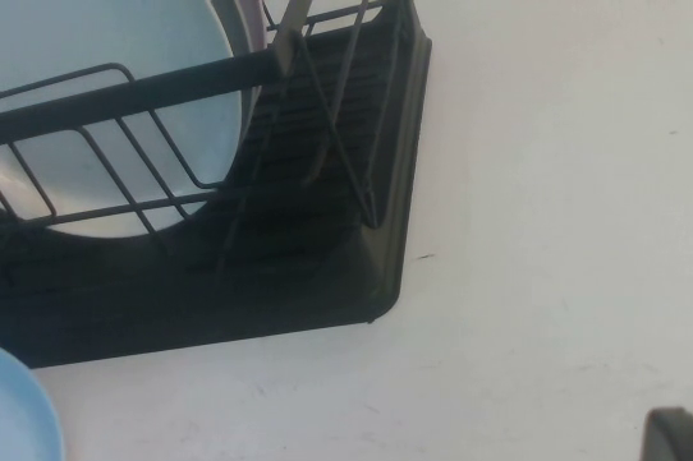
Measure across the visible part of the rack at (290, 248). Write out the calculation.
Real size ~ 12.6 cm
Edge pixels: (197, 66), (235, 339)
Size in pixels = sqrt((235 - 197)**2 + (339 - 66)**2) = 276 px
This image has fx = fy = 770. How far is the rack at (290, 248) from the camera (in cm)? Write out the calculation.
Depth = focal length * real size / size in pixels = 770 * 12.6 / 276 = 35.2 cm
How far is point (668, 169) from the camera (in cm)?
38.2
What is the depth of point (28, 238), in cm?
41.6
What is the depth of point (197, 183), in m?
0.393
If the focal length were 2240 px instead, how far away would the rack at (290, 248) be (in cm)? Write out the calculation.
Depth = focal length * real size / size in pixels = 2240 * 12.6 / 276 = 102.3 cm
